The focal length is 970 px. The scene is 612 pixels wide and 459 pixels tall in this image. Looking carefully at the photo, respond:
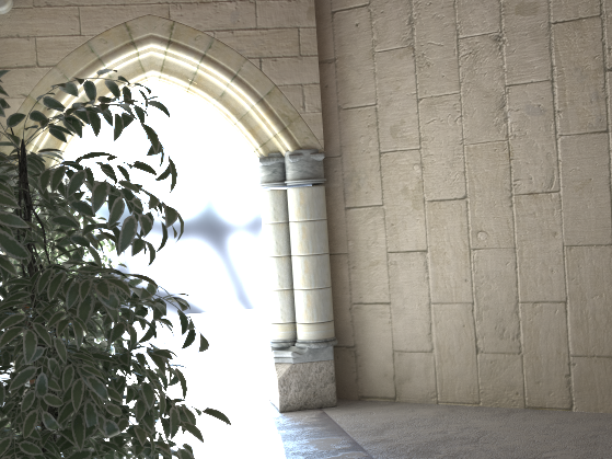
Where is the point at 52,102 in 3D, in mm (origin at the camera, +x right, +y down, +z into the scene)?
(-554, -276, 2149)

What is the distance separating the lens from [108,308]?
1984mm

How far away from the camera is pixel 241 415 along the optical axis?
6.52 m

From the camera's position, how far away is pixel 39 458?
193 centimetres

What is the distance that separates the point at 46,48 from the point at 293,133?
168 cm

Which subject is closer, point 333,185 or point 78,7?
point 78,7

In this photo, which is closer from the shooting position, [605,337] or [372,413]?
[605,337]

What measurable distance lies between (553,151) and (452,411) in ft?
5.75

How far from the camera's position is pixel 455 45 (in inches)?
247

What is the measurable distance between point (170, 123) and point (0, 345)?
6.63 m

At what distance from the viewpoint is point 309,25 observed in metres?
6.62

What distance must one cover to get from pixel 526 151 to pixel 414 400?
72.1 inches

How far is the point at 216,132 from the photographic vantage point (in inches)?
330

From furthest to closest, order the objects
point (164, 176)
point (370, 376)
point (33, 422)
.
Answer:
point (370, 376)
point (164, 176)
point (33, 422)

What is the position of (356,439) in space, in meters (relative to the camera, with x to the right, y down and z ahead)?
(0.29, 1.22, 5.55)

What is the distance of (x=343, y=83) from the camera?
6.77 metres

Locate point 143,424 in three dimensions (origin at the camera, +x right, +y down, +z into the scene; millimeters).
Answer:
(-355, 427, 2106)

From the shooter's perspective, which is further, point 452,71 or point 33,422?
point 452,71

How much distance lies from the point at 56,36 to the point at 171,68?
0.76m

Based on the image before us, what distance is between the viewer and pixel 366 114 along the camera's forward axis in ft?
21.9

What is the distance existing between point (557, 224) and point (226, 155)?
3366mm

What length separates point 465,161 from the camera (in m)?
6.27

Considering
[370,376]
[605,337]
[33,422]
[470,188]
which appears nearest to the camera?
[33,422]
